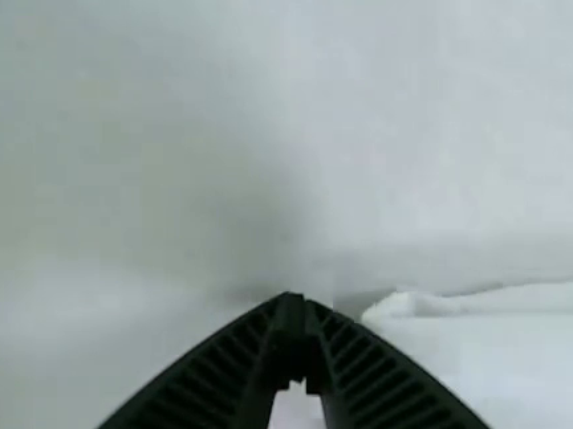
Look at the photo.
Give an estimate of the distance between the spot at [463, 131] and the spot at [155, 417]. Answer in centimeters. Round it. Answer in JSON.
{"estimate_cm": 8}
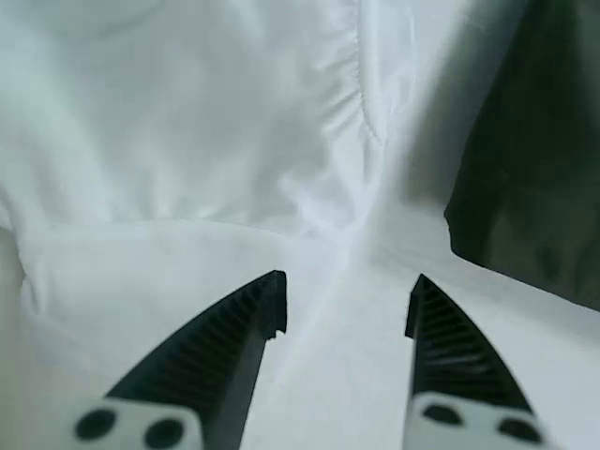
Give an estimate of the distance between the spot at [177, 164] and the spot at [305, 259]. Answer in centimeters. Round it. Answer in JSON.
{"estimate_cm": 8}
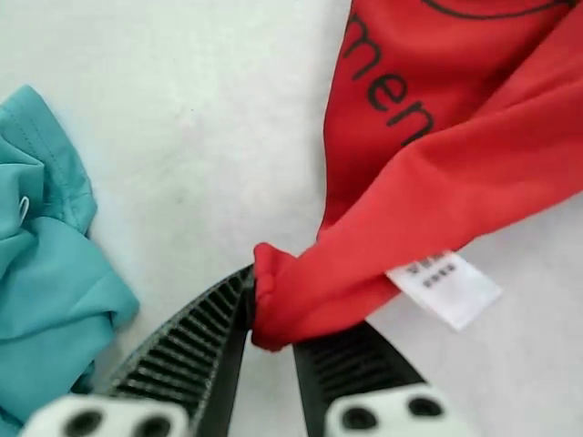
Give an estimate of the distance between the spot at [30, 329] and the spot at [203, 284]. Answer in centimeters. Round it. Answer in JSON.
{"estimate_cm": 7}
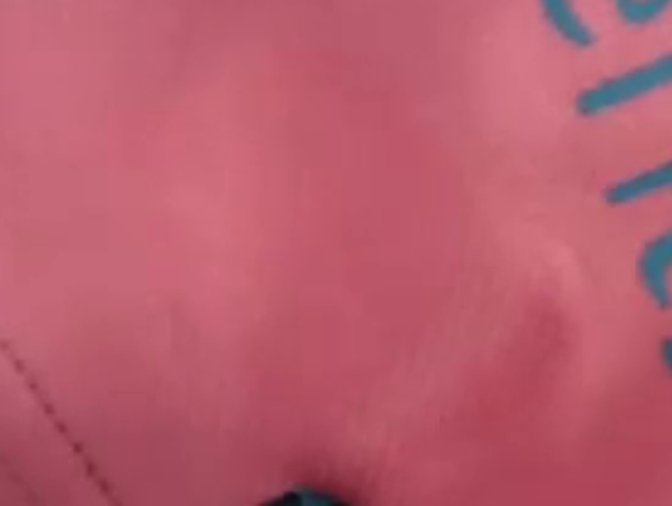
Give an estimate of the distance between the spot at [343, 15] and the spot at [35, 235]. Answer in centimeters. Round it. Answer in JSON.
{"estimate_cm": 4}
